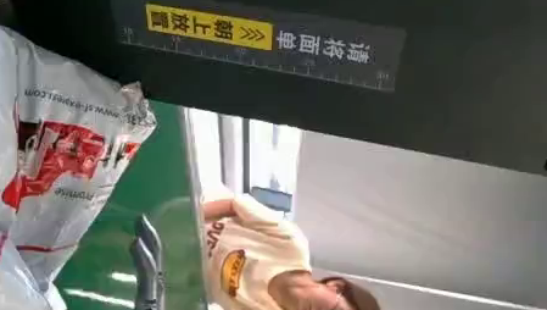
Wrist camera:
1. Could you estimate how far the spot at pixel (434, 140) is from the camera? Answer in centimetres. Round it. Leave out the unit.
36
2. The spot at pixel (230, 68) is how far from the camera? Answer in centimetres. Round it. Leave out the unit.
36
3. Work out how far the spot at pixel (435, 92) is from the camera's viewpoint. Answer in centimetres. Round it. Leave out the unit.
33
